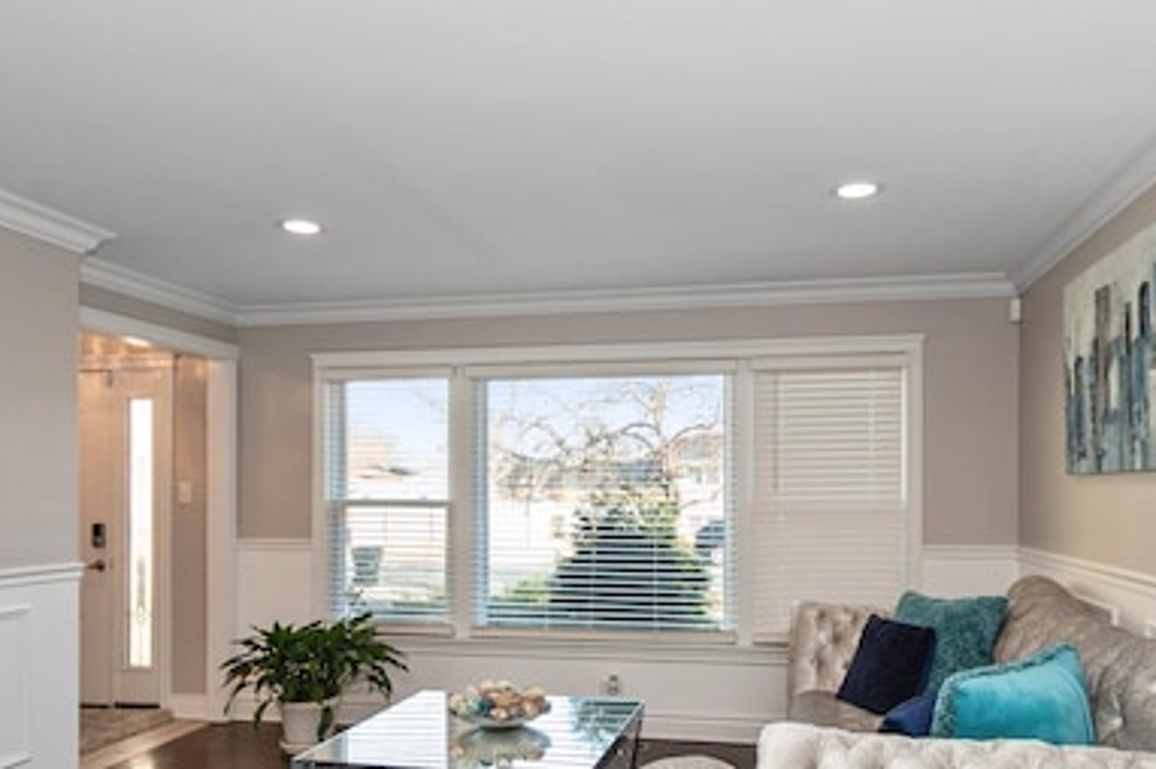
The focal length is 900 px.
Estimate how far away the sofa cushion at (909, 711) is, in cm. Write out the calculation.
Endpoints: (881, 720), (933, 720)
Physical span ≈ 15.3 cm
Apparent span = 933 - 881 = 52 px
Distance = focal length * physical span / apparent span = 900 * 15.3 / 52 = 264.8 cm
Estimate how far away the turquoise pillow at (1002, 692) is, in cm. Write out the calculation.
Endpoints: (933, 704), (1091, 704)
Physical span ≈ 35.8 cm
Apparent span = 1091 - 933 = 158 px
Distance = focal length * physical span / apparent span = 900 * 35.8 / 158 = 203.9 cm
